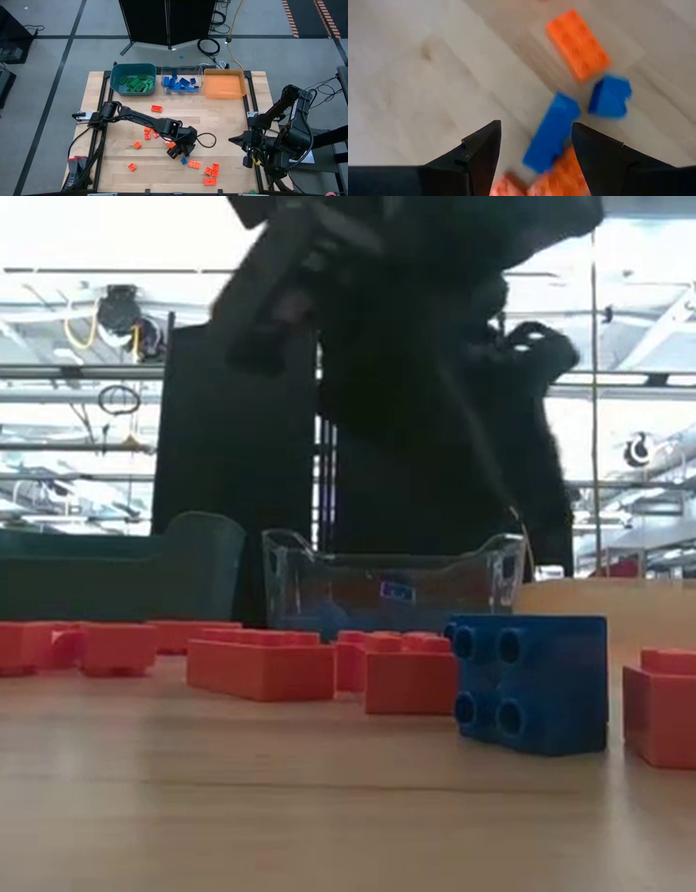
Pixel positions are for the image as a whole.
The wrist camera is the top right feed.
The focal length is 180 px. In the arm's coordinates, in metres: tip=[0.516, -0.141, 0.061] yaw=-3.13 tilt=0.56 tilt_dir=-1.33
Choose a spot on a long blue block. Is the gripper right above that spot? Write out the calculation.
Long blue block: at (550, 132)
Spot straight below the gripper: (542, 130)
Gap right in the image ≈ 0.006 m
Gap up in the image ≈ -0.001 m
Image right, in the arm's axes = (cos(yaw), sin(yaw)) = (cos(-3.13), sin(-3.13)) = (-1.000, -0.012)
Image up, in the arm's axes = (-sin(yaw), cos(yaw)) = (0.012, -1.000)
Move = gap right × image right + gap up × image up = 0.006 × (-1.000, -0.012) + (-0.001) × (0.012, -1.000) = (-0.006, 0.001) m
Target = tip + move = (0.516, -0.141) + (-0.006, 0.001) = (0.510, -0.140) m
Length of the move = √((-0.006)² + 0.001²) = 0.006 m
Lined up (within 0.02 m)? 0.006 < 0.02, so yes
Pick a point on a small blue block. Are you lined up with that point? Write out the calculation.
Small blue block: at (610, 97)
Spot straight below the gripper: (542, 130)
Gap right in the image ≈ 0.053 m
Gap up in the image ≈ 0.025 m
Image right, in the arm's axes = (cos(yaw), sin(yaw)) = (cos(-3.13), sin(-3.13)) = (-1.000, -0.012)
Image up, in the arm's axes = (-sin(yaw), cos(yaw)) = (0.012, -1.000)
Move = gap right × image right + gap up × image up = 0.053 × (-1.000, -0.012) + 0.025 × (0.012, -1.000) = (-0.053, -0.026) m
Target = tip + move = (0.516, -0.141) + (-0.053, -0.026) = (0.463, -0.167) m
Length of the move = √((-0.053)² + (-0.026)²) = 0.059 m
Lined up (within 0.02 m)? 0.059 ≥ 0.02, so no
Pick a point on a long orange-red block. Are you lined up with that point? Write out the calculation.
Long orange-red block: at (577, 44)
Spot straight below the gripper: (542, 130)
Gap right in the image ≈ 0.033 m
Gap up in the image ≈ 0.076 m
Image right, in the arm's axes = (cos(yaw), sin(yaw)) = (cos(-3.13), sin(-3.13)) = (-1.000, -0.012)
Image up, in the arm's axes = (-sin(yaw), cos(yaw)) = (0.012, -1.000)
Move = gap right × image right + gap up × image up = 0.033 × (-1.000, -0.012) + 0.076 × (0.012, -1.000) = (-0.032, -0.076) m
Target = tip + move = (0.516, -0.141) + (-0.032, -0.076) = (0.484, -0.217) m
Length of the move = √((-0.032)² + (-0.076)²) = 0.082 m
Lined up (within 0.02 m)? 0.082 ≥ 0.02, so no
